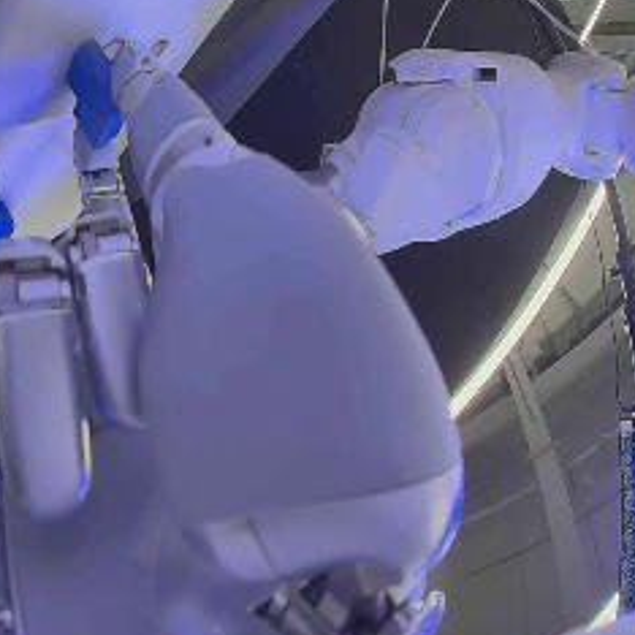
Query: pixel <473, 28> vs pixel <88, 137>, which is further away
[A] pixel <88, 137> [B] pixel <473, 28>
Result: B
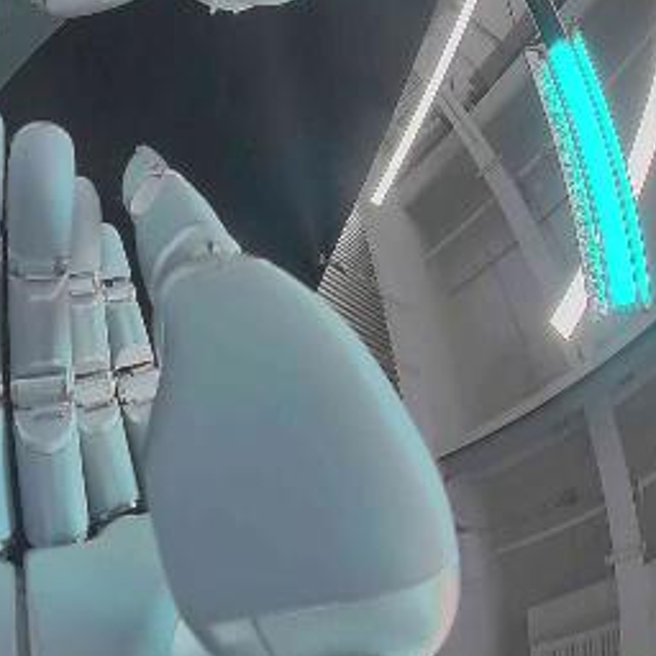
Query: pixel <260, 157> vs pixel <454, 449>, which is further away
[A] pixel <260, 157> [B] pixel <454, 449>
Result: B
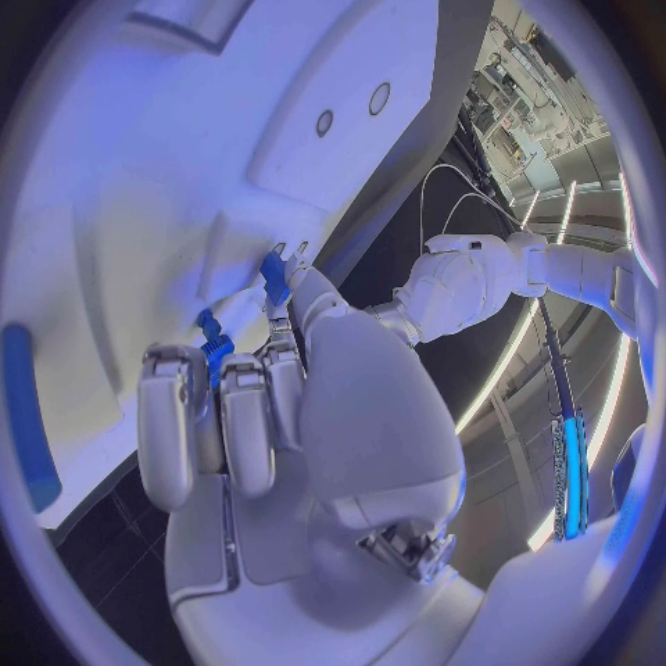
Query: pixel <269, 282> vs pixel <253, 208>, which is further away
[A] pixel <269, 282> [B] pixel <253, 208>
Result: A
